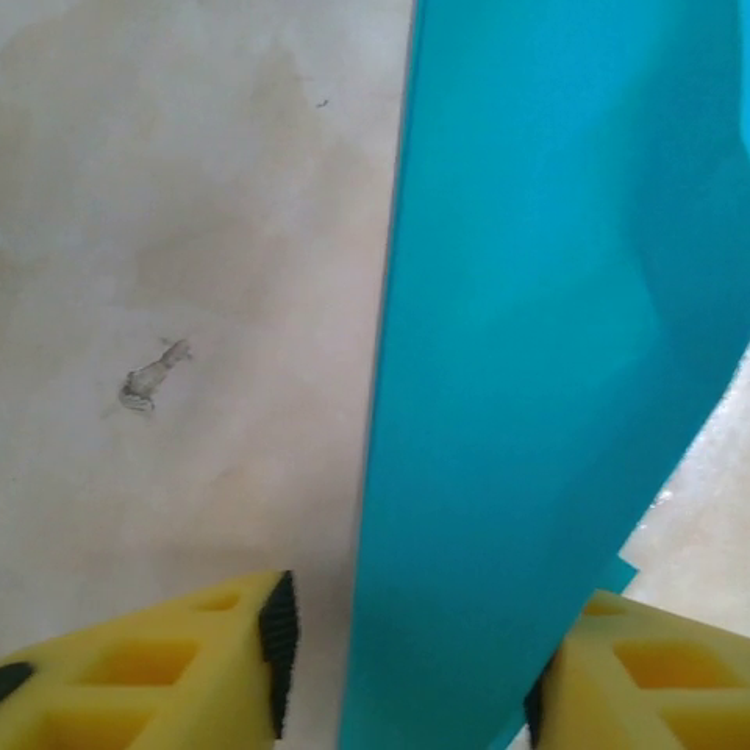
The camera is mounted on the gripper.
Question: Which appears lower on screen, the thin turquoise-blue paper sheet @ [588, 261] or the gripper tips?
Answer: the gripper tips

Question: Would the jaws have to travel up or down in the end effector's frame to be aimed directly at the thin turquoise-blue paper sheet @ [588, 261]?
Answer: up

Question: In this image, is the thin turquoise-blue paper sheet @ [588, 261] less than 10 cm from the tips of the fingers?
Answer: yes

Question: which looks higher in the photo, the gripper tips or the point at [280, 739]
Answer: the gripper tips

